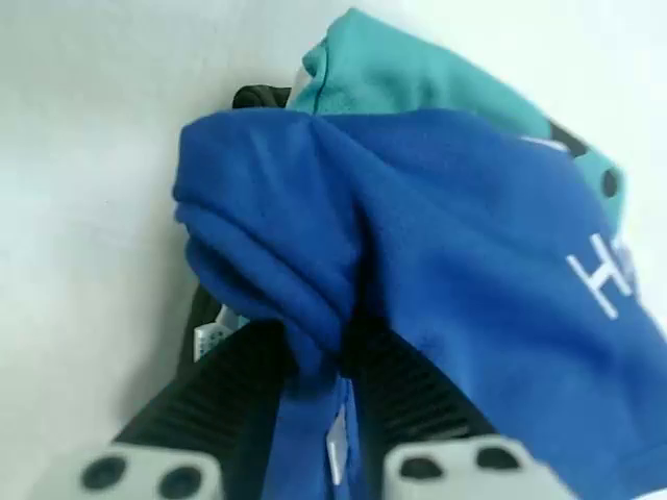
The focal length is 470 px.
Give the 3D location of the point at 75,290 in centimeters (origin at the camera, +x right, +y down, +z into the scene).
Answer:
(-10.8, 1.6, 19.1)

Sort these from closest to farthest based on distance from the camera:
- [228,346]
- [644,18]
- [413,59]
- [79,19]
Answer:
1. [228,346]
2. [413,59]
3. [79,19]
4. [644,18]

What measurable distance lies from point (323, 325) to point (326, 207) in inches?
1.22

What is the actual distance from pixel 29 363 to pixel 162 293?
2.38 inches

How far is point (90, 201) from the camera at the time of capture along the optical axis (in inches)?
7.31

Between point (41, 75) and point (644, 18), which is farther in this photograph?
point (644, 18)

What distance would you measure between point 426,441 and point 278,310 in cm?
5.4

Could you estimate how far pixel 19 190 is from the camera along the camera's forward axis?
7.09 inches

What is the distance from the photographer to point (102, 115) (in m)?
0.180

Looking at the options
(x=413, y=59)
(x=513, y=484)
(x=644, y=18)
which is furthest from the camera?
(x=644, y=18)

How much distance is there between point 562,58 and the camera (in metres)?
0.210

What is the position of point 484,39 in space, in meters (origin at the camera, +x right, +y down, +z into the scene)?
(0.060, -0.091, 0.202)

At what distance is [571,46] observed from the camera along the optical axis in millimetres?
210

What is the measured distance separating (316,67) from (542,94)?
125 mm

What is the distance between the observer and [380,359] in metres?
0.109

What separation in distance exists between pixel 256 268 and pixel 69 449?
0.154 metres

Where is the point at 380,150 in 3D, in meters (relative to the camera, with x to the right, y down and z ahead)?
(0.010, -0.027, 0.128)

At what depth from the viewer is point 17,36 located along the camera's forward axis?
0.169 metres

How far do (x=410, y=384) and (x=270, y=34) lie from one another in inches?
5.85

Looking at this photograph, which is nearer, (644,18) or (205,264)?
(205,264)

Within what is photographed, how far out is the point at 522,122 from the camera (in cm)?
15.9

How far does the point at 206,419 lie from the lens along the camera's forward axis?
89 mm
